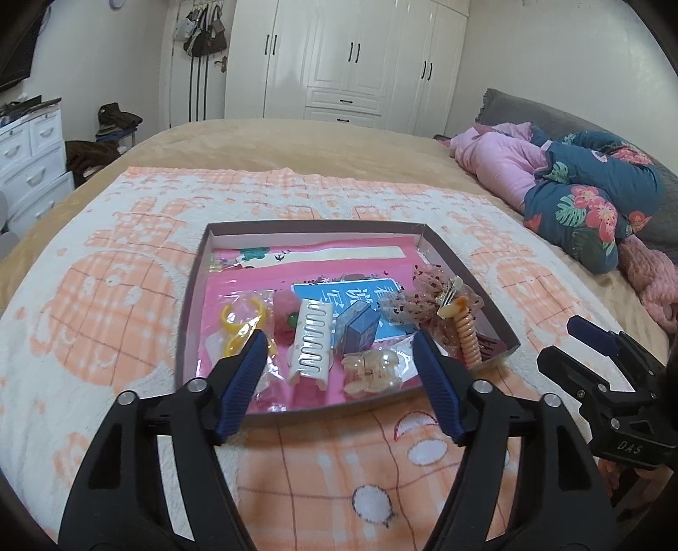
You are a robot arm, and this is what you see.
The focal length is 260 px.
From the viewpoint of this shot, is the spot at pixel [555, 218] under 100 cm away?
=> yes
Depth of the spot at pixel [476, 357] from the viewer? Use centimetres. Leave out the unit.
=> 21.4
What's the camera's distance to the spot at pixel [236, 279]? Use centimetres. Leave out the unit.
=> 27.3
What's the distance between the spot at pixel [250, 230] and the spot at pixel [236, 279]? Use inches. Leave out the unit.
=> 2.6
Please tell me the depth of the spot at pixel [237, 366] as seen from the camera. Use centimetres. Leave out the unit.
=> 8.4
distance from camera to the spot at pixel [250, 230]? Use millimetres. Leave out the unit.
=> 305
